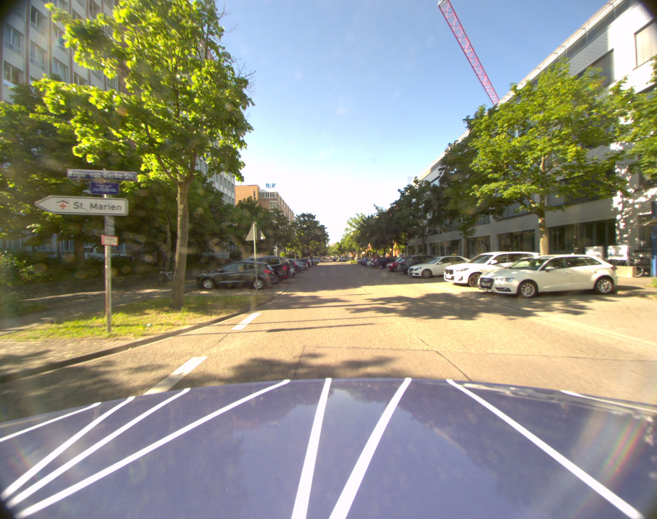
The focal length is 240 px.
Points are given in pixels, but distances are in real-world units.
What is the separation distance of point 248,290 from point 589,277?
13.8 meters

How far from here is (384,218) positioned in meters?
38.2

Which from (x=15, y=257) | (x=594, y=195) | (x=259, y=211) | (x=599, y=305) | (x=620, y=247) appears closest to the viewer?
(x=599, y=305)

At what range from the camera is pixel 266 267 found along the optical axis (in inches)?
487

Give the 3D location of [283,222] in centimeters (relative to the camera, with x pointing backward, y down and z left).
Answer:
(-3626, -568, 694)

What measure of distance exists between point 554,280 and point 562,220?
48.2 ft

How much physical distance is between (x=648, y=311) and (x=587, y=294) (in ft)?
8.95

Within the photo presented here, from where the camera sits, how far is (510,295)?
315 inches

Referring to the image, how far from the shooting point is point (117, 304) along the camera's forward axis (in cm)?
858

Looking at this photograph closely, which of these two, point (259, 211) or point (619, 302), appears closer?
point (619, 302)

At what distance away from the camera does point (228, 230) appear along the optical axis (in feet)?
74.6

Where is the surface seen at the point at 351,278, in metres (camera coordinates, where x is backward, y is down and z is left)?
(-17.76, 1.42, -1.78)

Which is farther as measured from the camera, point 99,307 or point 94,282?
point 94,282

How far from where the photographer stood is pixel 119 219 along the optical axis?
4.63 m

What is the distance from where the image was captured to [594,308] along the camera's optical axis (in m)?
6.67

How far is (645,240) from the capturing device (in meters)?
13.6

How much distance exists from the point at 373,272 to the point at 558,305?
54.5 feet

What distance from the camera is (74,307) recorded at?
819 cm

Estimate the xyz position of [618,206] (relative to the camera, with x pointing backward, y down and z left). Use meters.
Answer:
(-14.39, -3.25, -17.79)

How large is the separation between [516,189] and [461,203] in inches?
208

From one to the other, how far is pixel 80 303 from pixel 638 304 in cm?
1856

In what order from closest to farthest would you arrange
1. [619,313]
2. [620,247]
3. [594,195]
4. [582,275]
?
[619,313]
[582,275]
[620,247]
[594,195]

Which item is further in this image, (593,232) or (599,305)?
(593,232)
